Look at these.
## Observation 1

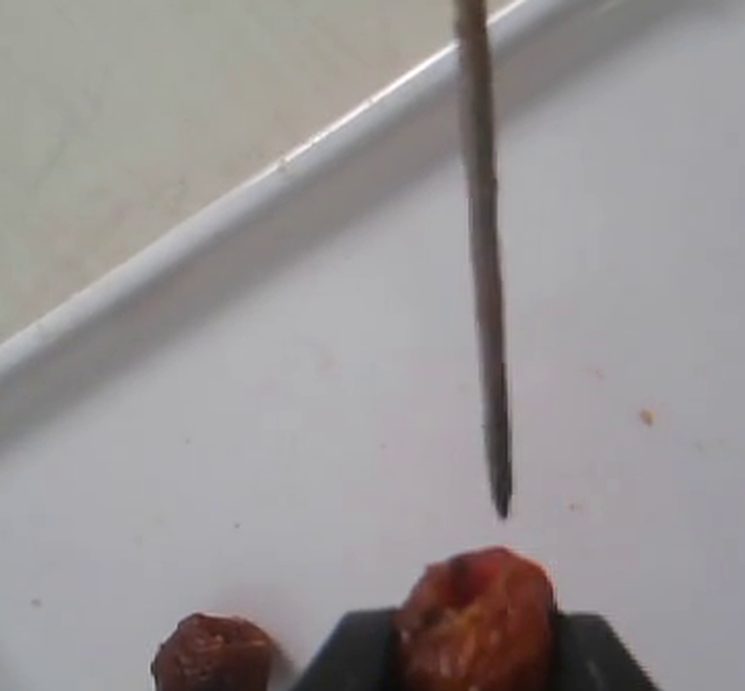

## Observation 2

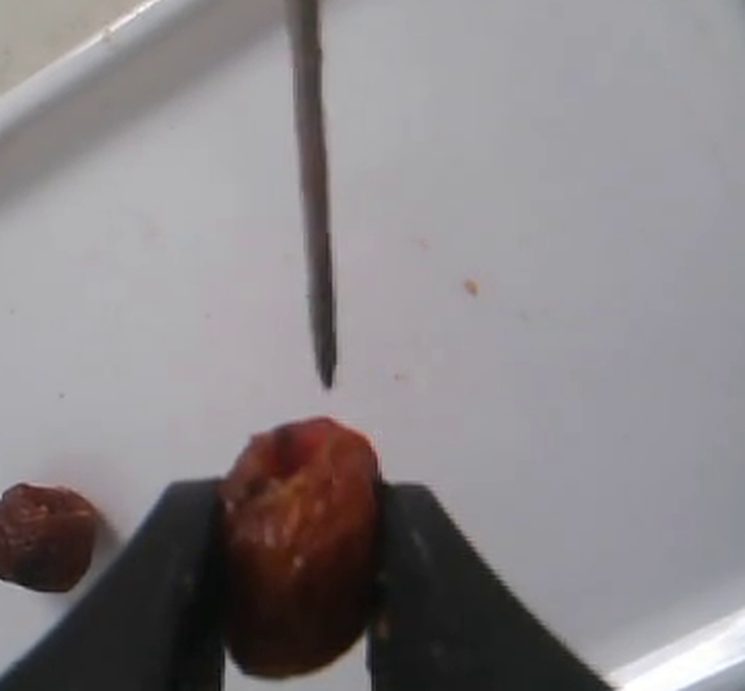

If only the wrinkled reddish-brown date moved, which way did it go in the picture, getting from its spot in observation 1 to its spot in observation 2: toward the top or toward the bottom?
Toward the top.
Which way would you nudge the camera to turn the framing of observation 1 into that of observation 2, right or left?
Right.
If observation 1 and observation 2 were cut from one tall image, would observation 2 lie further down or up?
Down.
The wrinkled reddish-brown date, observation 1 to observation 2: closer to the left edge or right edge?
Left edge.
